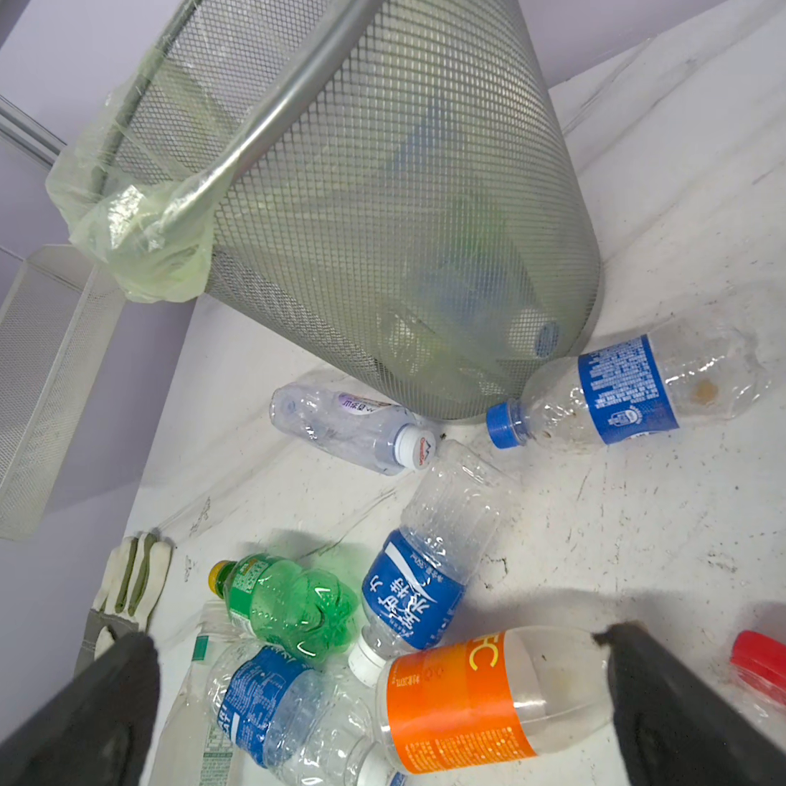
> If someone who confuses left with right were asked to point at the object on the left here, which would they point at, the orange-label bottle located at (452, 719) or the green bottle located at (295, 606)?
the orange-label bottle
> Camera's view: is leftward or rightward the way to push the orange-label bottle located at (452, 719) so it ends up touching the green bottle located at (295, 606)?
leftward
